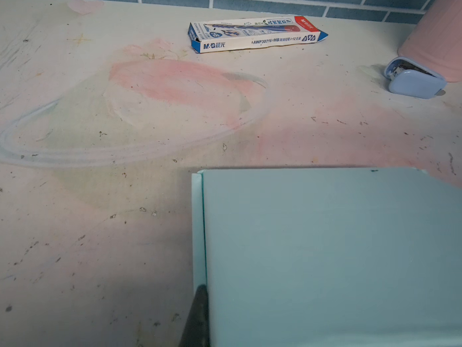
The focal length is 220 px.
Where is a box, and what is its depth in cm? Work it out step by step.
Location: (229, 35)
Opposite edges: (190, 38), (318, 29)
Size in pixels = √((318 − 190)² + (38 − 29)²) = 128 px
Actual size ≈ 19.0 cm
Distance = focal length × actual size / size in pixels = 220 × 19.0 / 128 = 32.7 cm
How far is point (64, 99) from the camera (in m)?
0.227
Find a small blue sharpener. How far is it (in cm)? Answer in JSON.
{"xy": [413, 79], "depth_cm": 26.7}
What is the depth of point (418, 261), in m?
0.105
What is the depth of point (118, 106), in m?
0.227
